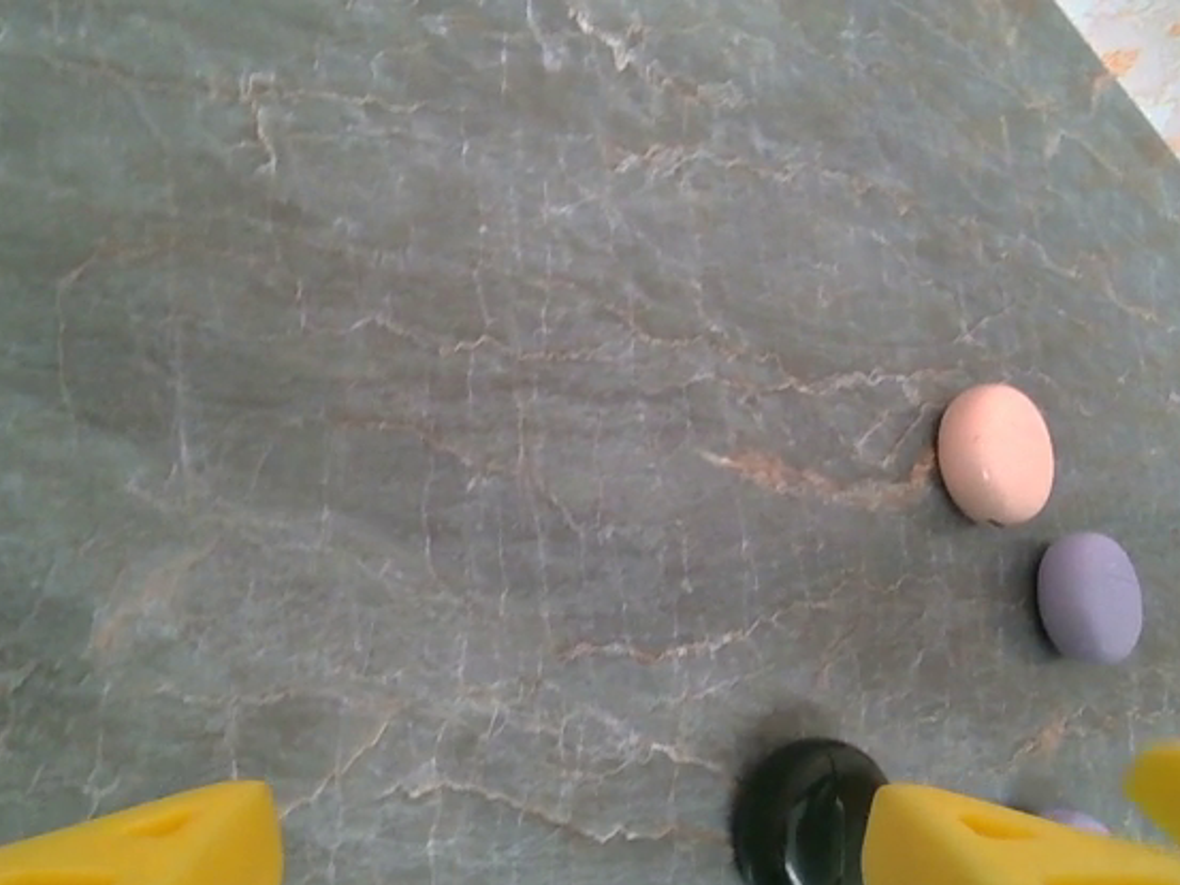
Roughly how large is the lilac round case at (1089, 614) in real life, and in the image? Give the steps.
True span: about 4.8 cm
Edge pixels: (1089, 532), (1089, 662)
Span in pixels = 662 - 532 = 130 px
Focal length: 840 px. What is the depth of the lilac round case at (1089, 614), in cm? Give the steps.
Distance = focal length * true span / span in pixels = 840 * 4.8 / 130 = 31.0 cm
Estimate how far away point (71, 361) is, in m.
0.15
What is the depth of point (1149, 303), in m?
0.41
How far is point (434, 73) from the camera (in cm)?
20.0
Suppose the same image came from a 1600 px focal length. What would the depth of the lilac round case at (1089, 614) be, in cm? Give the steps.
Distance = focal length * true span / span in pixels = 1600 * 4.8 / 130 = 59.1 cm
